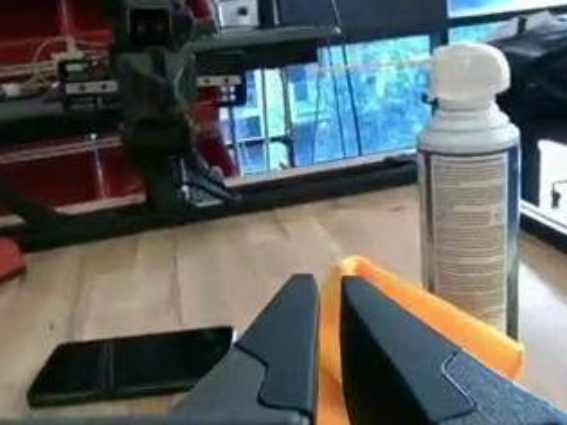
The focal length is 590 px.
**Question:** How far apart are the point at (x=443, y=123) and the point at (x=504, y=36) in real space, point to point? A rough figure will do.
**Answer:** 142 cm

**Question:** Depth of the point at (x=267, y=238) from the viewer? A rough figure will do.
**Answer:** 68 cm

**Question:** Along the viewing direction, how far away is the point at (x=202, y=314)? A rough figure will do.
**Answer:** 53 cm

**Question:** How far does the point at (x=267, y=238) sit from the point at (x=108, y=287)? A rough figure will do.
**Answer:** 19 cm

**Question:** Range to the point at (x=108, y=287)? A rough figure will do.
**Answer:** 61 cm

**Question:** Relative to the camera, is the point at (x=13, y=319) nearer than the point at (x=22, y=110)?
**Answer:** yep

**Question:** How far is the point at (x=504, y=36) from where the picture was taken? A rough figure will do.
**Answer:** 161 cm

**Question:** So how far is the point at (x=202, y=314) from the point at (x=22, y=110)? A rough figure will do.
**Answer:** 81 cm

